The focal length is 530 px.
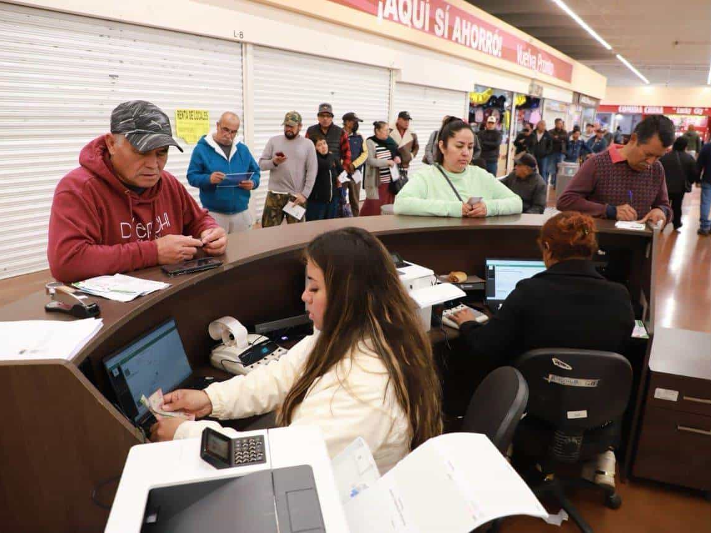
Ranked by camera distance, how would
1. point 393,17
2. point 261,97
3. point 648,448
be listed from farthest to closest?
point 393,17
point 261,97
point 648,448

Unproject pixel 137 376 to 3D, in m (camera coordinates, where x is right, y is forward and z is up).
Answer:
(-0.68, 1.65, -0.34)

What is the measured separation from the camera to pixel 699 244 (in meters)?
7.71

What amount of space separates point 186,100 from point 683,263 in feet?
21.2

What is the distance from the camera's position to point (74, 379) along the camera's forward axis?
3.82 ft

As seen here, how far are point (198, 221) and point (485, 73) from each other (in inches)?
464

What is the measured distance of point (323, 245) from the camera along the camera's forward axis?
1.45 metres

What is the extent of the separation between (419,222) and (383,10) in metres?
6.65

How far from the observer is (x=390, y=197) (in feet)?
22.3

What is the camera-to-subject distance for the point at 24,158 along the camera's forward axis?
4720 mm

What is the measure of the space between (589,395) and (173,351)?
5.28 feet

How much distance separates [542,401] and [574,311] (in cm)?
39

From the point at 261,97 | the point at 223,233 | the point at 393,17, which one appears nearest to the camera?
the point at 223,233

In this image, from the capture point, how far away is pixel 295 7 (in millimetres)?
6761

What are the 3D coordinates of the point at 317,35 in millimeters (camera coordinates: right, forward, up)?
(-525, 7333, 3213)

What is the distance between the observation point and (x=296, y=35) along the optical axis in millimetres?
6980

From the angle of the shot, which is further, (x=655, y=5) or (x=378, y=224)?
(x=655, y=5)

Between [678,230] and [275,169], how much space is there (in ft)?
23.5

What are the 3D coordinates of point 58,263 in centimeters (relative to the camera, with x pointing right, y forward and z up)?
(-94, 169, 1)

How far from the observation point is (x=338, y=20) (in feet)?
24.6

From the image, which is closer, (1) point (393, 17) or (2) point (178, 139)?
(2) point (178, 139)

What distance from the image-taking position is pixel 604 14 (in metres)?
11.9

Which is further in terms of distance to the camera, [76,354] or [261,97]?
[261,97]
